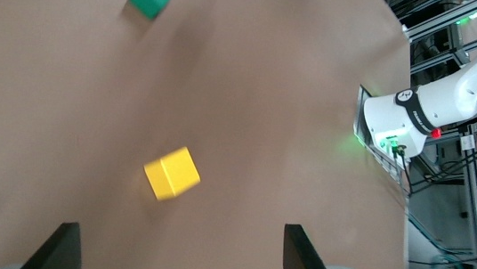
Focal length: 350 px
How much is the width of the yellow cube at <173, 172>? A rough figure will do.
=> I'd estimate 7 centimetres.
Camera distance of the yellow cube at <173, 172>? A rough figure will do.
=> Close to 47 centimetres.
